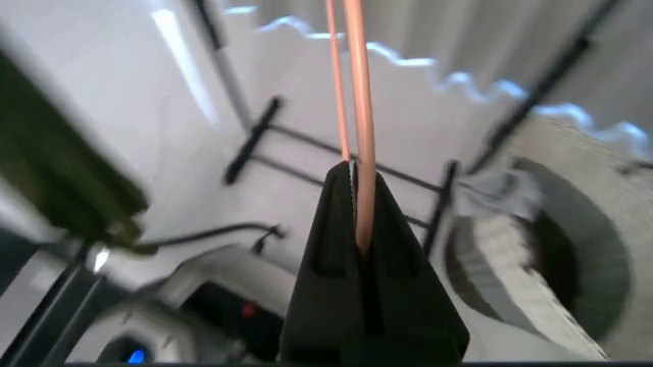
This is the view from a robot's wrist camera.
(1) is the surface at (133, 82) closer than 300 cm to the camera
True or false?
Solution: True.
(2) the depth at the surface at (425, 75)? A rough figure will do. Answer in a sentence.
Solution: The surface at (425, 75) lies at roughly 136 cm from the camera.
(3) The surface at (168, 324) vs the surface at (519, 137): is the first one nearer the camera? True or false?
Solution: True.
